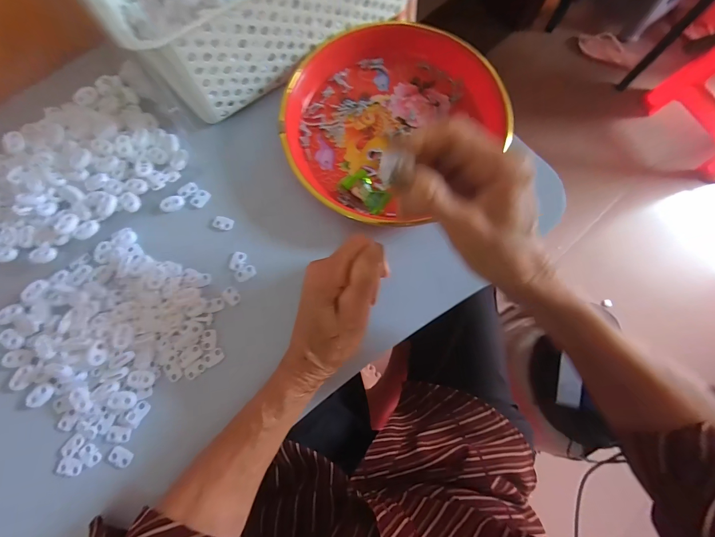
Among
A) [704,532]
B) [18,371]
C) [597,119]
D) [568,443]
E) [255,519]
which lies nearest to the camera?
[704,532]

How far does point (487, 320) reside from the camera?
1.452ft

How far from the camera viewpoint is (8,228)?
31.4cm

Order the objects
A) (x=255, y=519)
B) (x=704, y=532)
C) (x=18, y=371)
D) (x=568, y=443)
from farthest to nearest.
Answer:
(x=568, y=443), (x=255, y=519), (x=18, y=371), (x=704, y=532)

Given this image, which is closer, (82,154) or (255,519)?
(82,154)

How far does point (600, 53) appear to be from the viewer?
4.356 feet

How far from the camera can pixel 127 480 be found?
0.27 meters

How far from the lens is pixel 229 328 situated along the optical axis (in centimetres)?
30.5

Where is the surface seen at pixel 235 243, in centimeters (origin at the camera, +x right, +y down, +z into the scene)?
(-11.9, -2.4, 32.3)

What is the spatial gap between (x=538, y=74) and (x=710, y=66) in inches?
22.95

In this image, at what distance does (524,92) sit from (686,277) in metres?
1.09

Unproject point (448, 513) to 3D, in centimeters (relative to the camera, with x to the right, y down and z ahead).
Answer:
(8.3, 22.3, 30.1)

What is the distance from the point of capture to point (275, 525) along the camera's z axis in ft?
1.19

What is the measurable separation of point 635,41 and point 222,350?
1.90 m

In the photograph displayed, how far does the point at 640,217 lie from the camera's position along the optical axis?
1.48 metres

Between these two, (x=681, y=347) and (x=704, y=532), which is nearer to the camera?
(x=704, y=532)

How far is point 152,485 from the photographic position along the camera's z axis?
27.2 cm

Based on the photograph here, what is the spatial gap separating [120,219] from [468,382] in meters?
0.45

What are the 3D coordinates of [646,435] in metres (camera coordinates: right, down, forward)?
(0.215, 0.125, 0.246)

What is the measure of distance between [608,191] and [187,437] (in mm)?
1868

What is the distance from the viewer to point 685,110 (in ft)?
3.80

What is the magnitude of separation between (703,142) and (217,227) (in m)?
1.62

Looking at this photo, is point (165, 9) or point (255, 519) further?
point (255, 519)
